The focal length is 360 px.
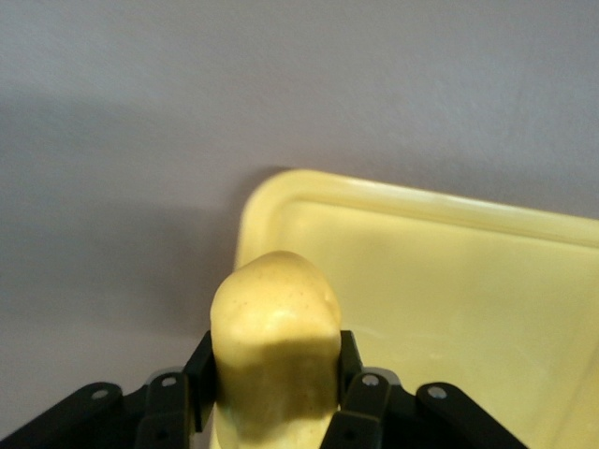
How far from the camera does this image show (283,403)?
4.89 inches

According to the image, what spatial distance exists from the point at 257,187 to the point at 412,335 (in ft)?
0.52

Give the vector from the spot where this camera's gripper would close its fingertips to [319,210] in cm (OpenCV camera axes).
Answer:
(2.2, -7.4, 7.4)

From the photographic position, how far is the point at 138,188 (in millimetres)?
235

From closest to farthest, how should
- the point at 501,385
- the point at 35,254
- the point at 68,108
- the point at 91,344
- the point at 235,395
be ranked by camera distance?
1. the point at 235,395
2. the point at 68,108
3. the point at 35,254
4. the point at 91,344
5. the point at 501,385

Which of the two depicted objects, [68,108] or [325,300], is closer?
[325,300]

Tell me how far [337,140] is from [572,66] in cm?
15.9

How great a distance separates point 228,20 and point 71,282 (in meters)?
0.20

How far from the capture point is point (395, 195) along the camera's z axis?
225mm

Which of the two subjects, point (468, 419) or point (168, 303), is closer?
point (468, 419)

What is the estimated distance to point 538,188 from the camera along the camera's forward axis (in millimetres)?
253

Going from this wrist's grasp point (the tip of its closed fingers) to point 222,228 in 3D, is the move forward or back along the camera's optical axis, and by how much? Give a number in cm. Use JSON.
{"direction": "forward", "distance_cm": 8.1}

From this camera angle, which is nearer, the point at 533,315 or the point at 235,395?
the point at 235,395

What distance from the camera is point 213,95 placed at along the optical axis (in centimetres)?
22.3

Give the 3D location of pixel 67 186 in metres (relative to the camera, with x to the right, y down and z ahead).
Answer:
(-0.151, -0.027, 0.232)

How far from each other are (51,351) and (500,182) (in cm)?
34.3

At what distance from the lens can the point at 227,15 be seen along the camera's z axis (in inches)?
8.32

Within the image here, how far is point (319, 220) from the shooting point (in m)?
0.24

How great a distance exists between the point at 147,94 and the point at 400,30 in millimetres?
159

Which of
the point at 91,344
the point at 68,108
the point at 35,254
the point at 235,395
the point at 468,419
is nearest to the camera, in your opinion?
the point at 468,419

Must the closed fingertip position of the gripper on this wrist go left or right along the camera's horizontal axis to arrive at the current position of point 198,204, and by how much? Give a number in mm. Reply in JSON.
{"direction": "left", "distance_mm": 58}

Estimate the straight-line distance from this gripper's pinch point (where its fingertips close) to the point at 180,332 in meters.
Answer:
0.13

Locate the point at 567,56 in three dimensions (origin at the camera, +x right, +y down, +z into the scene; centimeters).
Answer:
(17.0, -11.0, 23.1)

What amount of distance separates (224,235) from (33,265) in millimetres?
131

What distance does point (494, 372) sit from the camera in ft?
0.94

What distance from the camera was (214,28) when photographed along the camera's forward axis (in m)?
0.21

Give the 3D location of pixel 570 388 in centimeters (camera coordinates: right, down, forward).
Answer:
(21.8, 13.0, 29.2)
